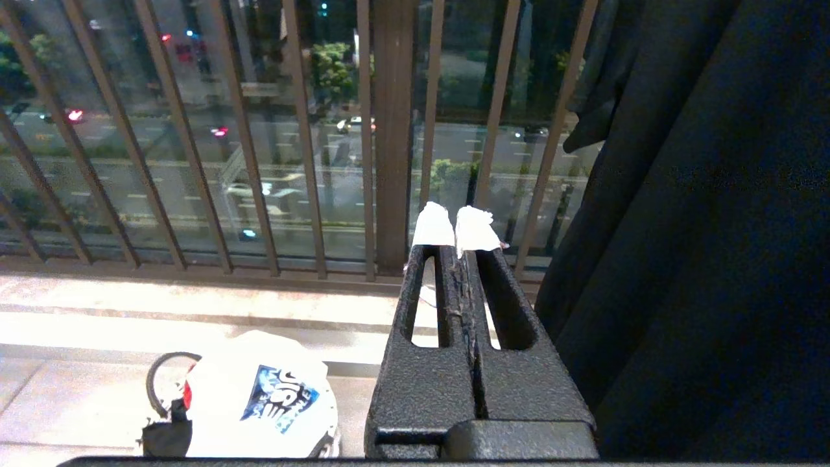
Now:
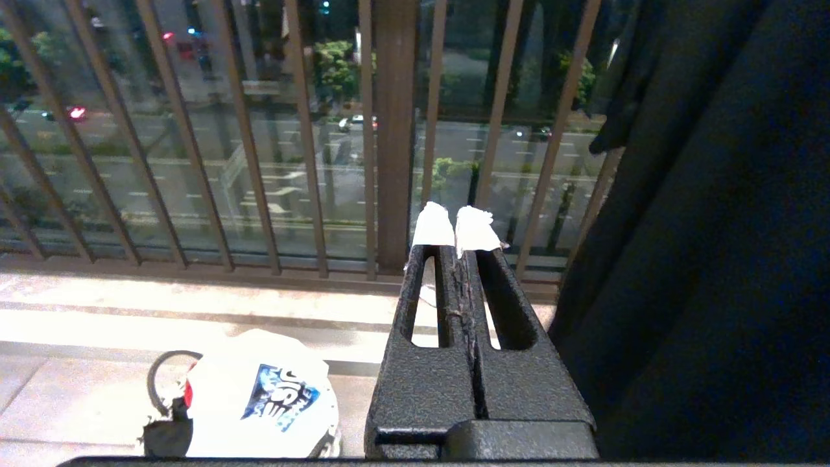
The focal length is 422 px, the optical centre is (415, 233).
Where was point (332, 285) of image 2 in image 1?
[331, 286]
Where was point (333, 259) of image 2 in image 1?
[332, 260]
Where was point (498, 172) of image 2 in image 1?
[497, 173]
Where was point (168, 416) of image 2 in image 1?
[167, 418]
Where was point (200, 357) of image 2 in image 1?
[198, 358]
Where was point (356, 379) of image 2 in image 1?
[356, 380]
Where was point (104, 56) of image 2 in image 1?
[103, 58]
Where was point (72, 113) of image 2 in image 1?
[71, 115]
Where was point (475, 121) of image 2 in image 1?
[473, 122]
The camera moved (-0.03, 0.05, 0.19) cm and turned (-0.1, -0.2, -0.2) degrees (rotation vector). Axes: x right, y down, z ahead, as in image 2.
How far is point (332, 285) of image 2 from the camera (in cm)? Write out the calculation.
Same point in image 1: (331, 286)
Lens distortion: small
Without the rotation = (331, 286) rotated by (0.1, 0.2, 0.2) degrees = (332, 285)
Parallax in x = 332 - 332 = 0 px, too small to triangulate
Depth by eye: about 113.7 cm
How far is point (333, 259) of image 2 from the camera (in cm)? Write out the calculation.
Same point in image 1: (332, 260)
Lens distortion: small
Without the rotation = (332, 260) rotated by (0.1, 0.2, 0.2) degrees = (333, 259)
Parallax in x = 333 - 333 = 0 px, too small to triangulate
Depth by eye: about 114.6 cm
